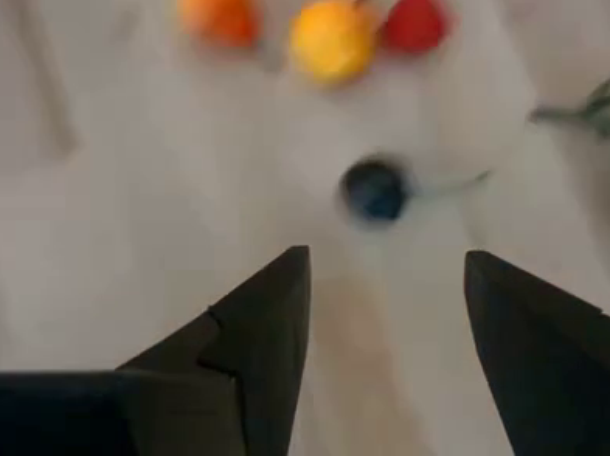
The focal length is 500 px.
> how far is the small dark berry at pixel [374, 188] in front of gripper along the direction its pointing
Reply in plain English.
The forward distance from the fingertips along the gripper's pointing direction to the small dark berry at pixel [374, 188] is 69 mm.
